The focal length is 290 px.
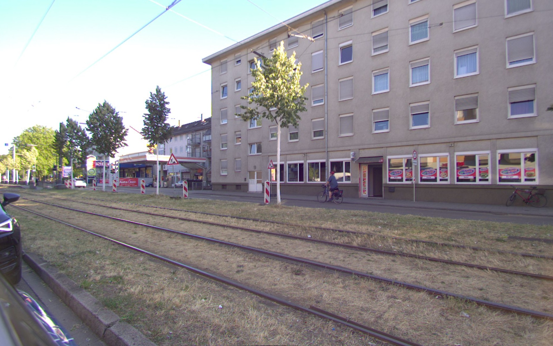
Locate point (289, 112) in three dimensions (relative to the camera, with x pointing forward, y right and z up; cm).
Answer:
(1196, 70, 239)

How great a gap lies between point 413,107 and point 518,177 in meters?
6.80

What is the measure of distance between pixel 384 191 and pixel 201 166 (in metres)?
45.5

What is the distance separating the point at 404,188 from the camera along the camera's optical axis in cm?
1901

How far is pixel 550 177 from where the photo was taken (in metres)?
14.5

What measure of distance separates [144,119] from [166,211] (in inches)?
378

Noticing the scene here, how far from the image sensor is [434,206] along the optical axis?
1572cm

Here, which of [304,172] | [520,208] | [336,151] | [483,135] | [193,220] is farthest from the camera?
[304,172]

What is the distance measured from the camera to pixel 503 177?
15.8 metres

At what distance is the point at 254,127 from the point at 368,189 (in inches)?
498

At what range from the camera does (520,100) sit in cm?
1536

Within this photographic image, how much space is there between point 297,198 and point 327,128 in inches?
231

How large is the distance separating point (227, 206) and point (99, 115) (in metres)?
19.3

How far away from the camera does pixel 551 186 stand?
1446cm

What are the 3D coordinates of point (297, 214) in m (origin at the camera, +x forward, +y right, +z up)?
(10.49, 0.92, -1.52)

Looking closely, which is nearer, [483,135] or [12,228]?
[12,228]

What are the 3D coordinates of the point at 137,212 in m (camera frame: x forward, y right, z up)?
(12.32, -5.78, -1.67)

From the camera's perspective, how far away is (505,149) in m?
15.7

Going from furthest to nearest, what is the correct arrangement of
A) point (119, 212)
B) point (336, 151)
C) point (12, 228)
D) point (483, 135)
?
1. point (336, 151)
2. point (483, 135)
3. point (119, 212)
4. point (12, 228)

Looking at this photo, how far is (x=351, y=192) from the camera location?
70.3ft

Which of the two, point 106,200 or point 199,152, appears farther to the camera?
point 199,152

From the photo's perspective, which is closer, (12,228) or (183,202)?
(12,228)

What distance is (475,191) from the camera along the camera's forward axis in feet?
54.2
